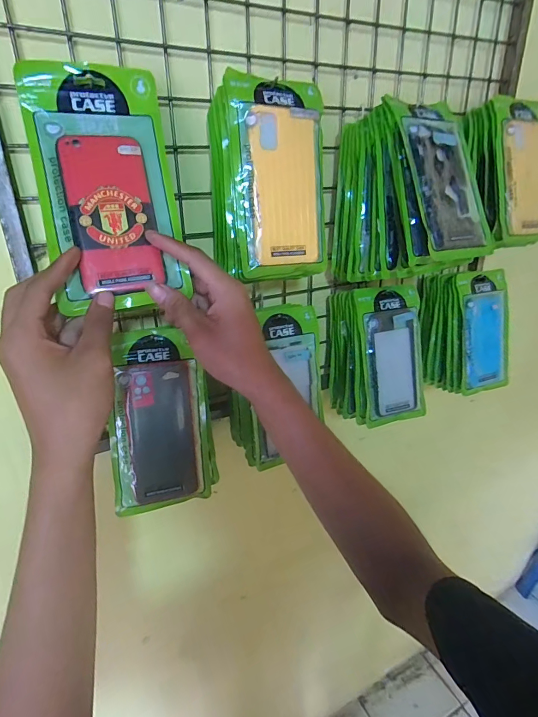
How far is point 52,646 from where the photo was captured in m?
0.25

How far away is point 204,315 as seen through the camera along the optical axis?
0.32 metres

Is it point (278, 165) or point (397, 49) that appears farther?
point (397, 49)

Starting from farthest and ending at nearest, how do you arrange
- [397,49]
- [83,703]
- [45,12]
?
1. [397,49]
2. [45,12]
3. [83,703]

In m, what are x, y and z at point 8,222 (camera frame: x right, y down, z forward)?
(-0.280, -0.147, 0.379)

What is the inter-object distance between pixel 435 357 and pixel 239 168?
52.4cm

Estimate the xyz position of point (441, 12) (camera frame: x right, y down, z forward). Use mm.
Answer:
(265, -535, 562)

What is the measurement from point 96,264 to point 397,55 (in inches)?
22.40

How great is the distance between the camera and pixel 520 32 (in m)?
0.63

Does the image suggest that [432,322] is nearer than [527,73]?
Yes

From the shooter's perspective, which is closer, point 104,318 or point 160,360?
point 104,318

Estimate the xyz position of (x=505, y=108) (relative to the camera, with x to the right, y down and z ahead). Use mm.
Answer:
(351, -374, 555)

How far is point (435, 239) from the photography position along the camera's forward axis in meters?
0.44

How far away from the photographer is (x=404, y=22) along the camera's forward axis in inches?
20.94

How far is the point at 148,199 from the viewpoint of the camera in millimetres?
326

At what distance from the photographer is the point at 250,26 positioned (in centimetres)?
43.3

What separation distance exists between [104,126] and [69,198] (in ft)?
0.25

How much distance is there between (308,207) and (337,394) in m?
0.35

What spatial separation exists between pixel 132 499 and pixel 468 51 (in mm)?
856

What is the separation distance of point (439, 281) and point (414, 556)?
49.0cm

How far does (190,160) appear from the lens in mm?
454

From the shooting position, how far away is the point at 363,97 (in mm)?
540

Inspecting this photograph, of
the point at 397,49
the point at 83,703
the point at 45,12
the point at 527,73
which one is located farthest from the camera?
the point at 527,73
